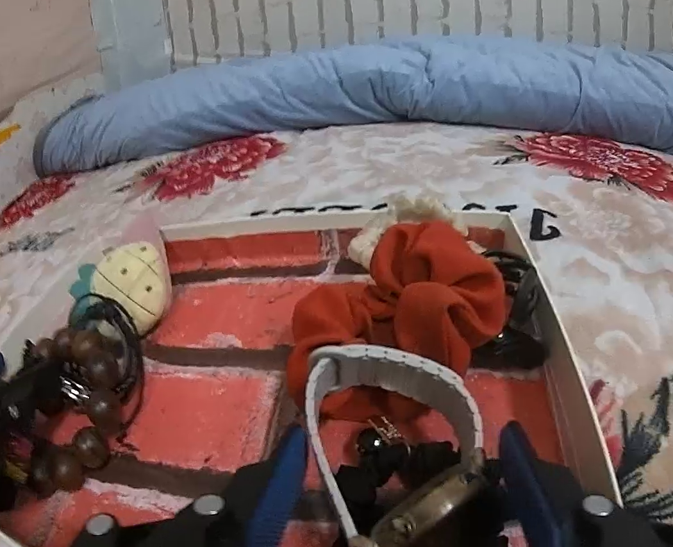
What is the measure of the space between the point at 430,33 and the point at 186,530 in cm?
108.6

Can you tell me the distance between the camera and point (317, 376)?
0.138m

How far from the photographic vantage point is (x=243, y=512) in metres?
0.072

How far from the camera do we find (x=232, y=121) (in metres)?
0.664

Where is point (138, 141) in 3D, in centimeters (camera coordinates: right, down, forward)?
(-42.1, -28.2, 72.1)

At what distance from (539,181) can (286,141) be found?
1.323 feet

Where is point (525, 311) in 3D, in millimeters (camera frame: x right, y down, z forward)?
(83, 15, 159)

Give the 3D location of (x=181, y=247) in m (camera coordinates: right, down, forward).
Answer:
(-0.122, -0.022, 0.292)

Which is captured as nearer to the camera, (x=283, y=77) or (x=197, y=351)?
(x=197, y=351)

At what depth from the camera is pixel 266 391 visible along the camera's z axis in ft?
0.594

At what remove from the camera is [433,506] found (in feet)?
0.291

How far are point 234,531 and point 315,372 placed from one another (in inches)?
2.90

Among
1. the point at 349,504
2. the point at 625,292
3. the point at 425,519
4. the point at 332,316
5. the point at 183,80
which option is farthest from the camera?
the point at 183,80

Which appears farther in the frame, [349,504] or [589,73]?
[589,73]

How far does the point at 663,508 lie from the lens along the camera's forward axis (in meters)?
0.095

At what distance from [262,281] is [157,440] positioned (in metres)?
0.129

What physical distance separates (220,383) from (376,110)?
546 mm

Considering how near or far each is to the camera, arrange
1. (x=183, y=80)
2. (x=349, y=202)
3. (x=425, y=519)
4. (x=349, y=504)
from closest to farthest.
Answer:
(x=425, y=519)
(x=349, y=504)
(x=349, y=202)
(x=183, y=80)

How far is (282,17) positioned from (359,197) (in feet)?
2.896

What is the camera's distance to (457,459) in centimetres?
12.0

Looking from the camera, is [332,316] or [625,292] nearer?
[332,316]

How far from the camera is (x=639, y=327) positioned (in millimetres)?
179

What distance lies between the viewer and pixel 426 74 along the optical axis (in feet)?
1.874
